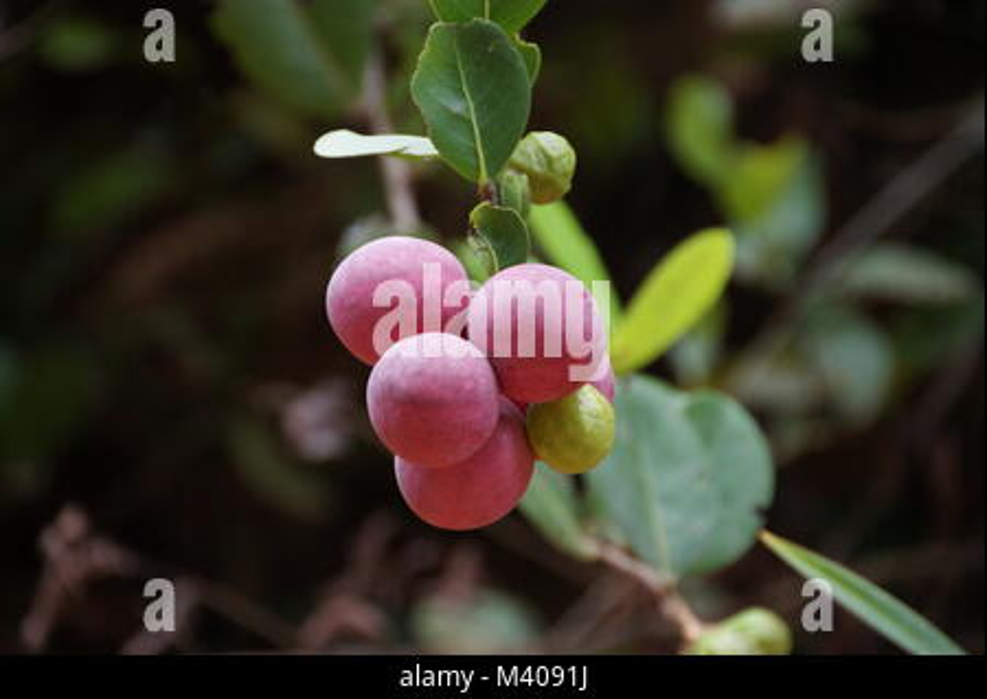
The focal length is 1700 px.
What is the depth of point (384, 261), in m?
0.294
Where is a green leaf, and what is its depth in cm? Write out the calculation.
Location: (867, 601)
Edge pixels: (762, 533), (963, 654)
Size in pixels = sqrt((963 - 762)^2 + (654 - 533)^2) = 235 px
Real size: about 4.8 cm
Distance = focal length * real size / size in pixels = 1700 * 4.8 / 235 = 34.7 cm
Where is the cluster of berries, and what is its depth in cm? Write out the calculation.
Location: (474, 375)
Edge pixels: (354, 253), (571, 472)
Size in pixels = sqrt((571 - 354)^2 + (472 - 253)^2) = 308 px
Real size: about 5.3 cm
Distance = focal length * real size / size in pixels = 1700 * 5.3 / 308 = 29.3 cm
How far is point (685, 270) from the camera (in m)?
0.415
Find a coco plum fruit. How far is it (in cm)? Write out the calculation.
Location: (400, 294)
Edge pixels: (330, 318), (461, 268)
Size in pixels = sqrt((461 - 330)^2 + (318 - 268)^2) = 140 px
Real size: about 2.4 cm
Distance = focal length * real size / size in pixels = 1700 * 2.4 / 140 = 29.1 cm
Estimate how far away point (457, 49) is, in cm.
30.3
